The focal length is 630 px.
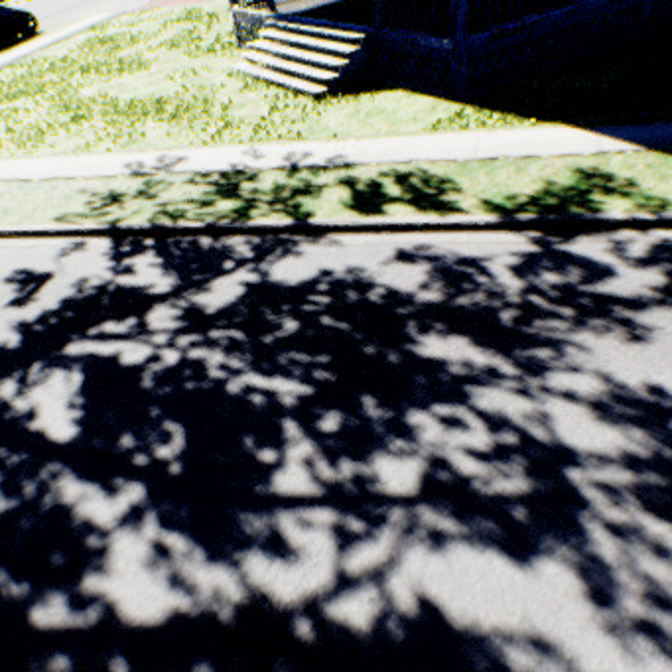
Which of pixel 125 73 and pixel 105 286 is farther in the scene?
pixel 125 73

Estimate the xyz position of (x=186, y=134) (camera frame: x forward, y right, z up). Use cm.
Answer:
(1310, -313, 412)

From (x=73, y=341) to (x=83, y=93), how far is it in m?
13.1

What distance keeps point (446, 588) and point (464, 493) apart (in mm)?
829

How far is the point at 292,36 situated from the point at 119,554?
1458 cm

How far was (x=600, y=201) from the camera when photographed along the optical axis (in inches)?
325

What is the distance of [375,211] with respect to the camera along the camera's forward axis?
8844 mm

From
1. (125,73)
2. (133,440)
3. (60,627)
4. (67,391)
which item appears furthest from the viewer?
(125,73)

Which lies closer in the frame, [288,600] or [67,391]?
[288,600]

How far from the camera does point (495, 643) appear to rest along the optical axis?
386 centimetres

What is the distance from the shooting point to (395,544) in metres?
4.51

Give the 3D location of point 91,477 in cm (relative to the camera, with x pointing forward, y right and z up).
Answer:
(535, -215, -125)

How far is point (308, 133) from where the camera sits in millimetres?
12303

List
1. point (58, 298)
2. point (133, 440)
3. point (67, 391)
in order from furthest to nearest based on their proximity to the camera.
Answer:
1. point (58, 298)
2. point (67, 391)
3. point (133, 440)

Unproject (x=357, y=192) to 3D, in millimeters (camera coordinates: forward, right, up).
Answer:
(9465, 289, 2101)

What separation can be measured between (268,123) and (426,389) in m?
9.03

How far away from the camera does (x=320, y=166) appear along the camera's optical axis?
1053cm

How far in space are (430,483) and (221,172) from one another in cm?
763

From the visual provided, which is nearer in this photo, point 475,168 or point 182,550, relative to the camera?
point 182,550

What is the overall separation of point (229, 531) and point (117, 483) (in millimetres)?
1205

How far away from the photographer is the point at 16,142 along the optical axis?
14.3 meters

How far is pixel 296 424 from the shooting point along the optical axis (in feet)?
18.6

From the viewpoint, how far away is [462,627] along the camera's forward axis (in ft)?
13.0
